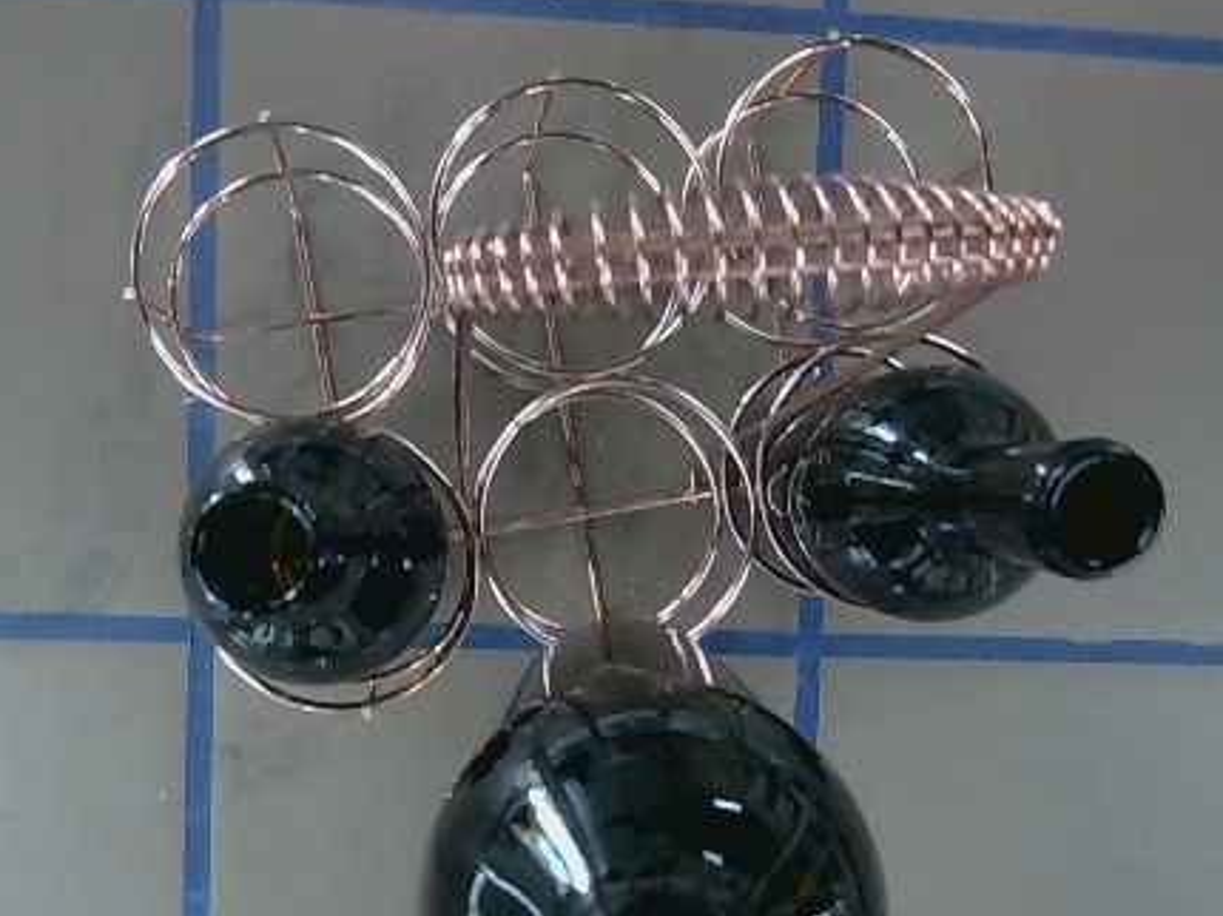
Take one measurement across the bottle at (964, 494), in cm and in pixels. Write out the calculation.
Real span ≈ 6.6 cm
Edge pixels: (964, 368), (964, 613)
Span in pixels = 613 - 368 = 245 px
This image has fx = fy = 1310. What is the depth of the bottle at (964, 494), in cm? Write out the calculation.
Depth = focal length * real span / span in pixels = 1310 * 6.6 / 245 = 35.3 cm
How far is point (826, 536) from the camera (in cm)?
37.0
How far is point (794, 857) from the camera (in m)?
0.188
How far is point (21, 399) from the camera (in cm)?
48.8
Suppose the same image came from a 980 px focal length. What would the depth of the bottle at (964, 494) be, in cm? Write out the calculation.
Depth = focal length * real span / span in pixels = 980 * 6.6 / 245 = 26.4 cm
